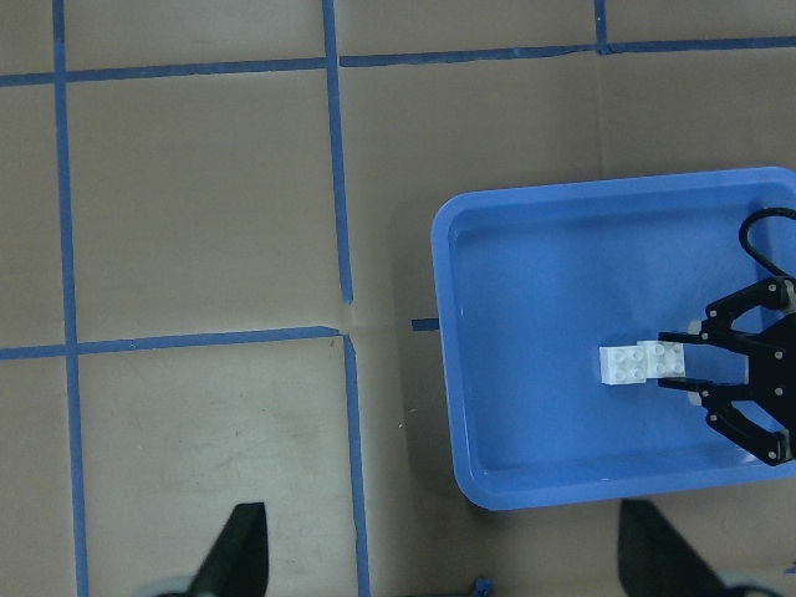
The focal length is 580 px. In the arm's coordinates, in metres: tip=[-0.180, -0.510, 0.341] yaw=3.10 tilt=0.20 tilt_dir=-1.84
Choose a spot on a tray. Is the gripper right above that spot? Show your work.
Tray: pixel (554, 273)
Spot straight below the gripper: (402, 397)
Error right in the picture ≈ 0.137 m
Error up in the picture ≈ 0.107 m
Picture right, in the arm's axes = (cos(yaw), sin(yaw)) = (cos(3.10), sin(3.10)) = (-0.999, 0.042)
Picture up, in the arm's axes = (-sin(yaw), cos(yaw)) = (-0.042, -0.999)
Move = error right × picture right + error up × picture up = 0.137 × (-0.999, 0.042) + 0.107 × (-0.042, -0.999) = (-0.141, -0.101) m
Goal = tip + move = (-0.180, -0.510) + (-0.141, -0.101) = (-0.321, -0.611) m
Length of the move = √((-0.141)² + (-0.101)²) = 0.173 m
Lined up (within 0.02 m)? 0.173 ≥ 0.02, so no
